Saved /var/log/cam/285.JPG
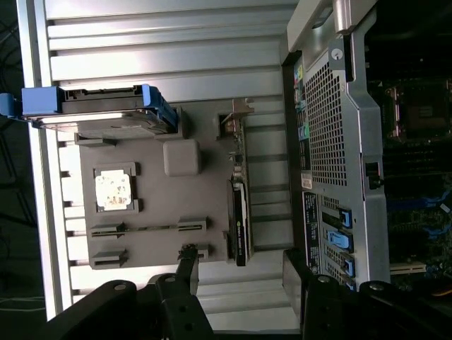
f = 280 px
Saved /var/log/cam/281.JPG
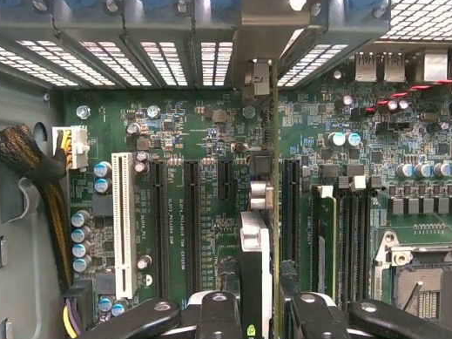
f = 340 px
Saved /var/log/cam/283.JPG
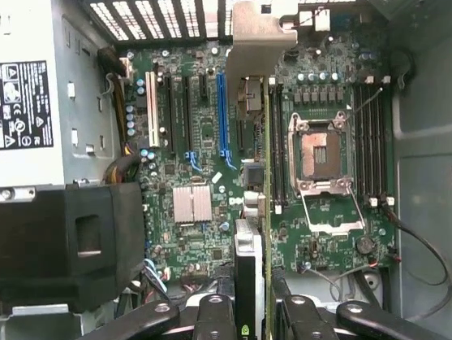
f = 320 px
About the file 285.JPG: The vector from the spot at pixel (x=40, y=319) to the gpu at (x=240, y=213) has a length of 136 cm.
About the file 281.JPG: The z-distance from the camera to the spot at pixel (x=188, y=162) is 21 cm.
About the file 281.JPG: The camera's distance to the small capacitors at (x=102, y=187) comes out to 20 cm.
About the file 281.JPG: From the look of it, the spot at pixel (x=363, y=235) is 22 cm from the camera.
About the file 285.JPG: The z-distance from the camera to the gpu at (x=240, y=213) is 29 cm.
